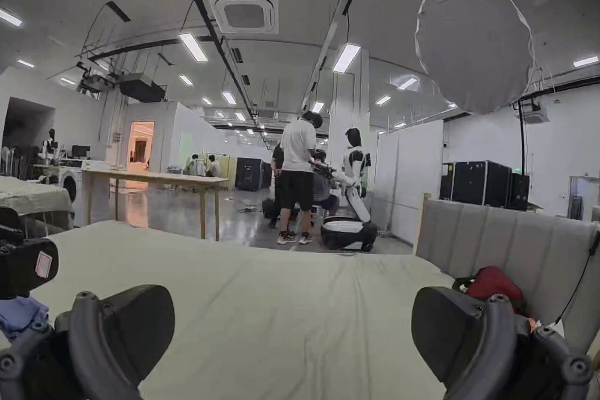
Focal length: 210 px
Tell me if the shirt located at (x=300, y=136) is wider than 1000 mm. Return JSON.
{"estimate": false}
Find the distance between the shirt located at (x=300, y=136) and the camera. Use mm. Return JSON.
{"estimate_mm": 2504}
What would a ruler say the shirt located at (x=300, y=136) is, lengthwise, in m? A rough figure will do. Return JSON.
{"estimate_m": 0.64}
